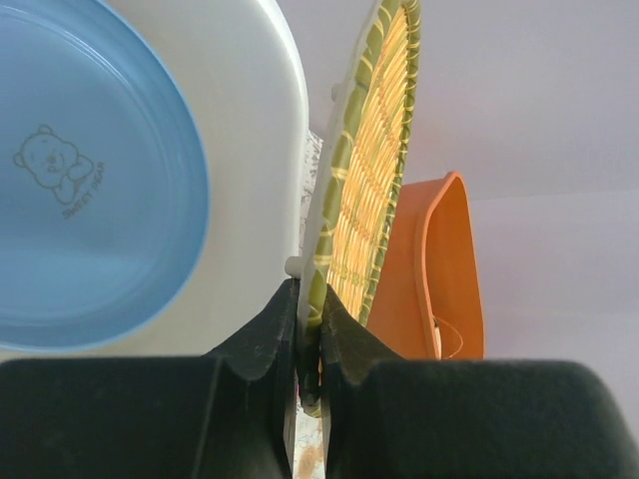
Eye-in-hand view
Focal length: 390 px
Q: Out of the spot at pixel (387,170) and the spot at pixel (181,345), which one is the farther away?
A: The spot at pixel (181,345).
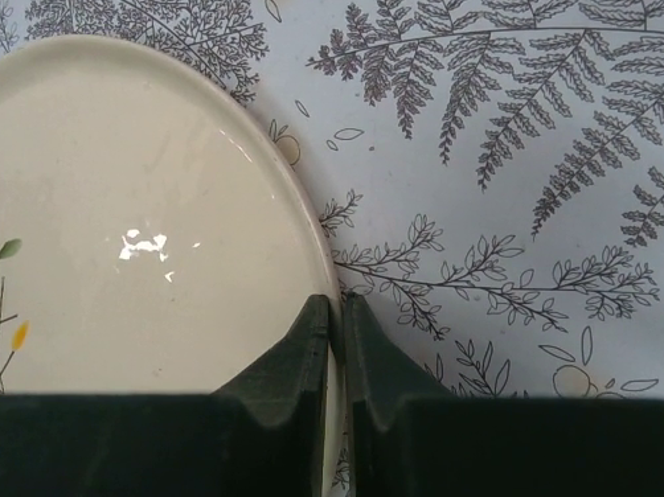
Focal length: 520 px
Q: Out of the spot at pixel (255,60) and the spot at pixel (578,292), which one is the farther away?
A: The spot at pixel (255,60).
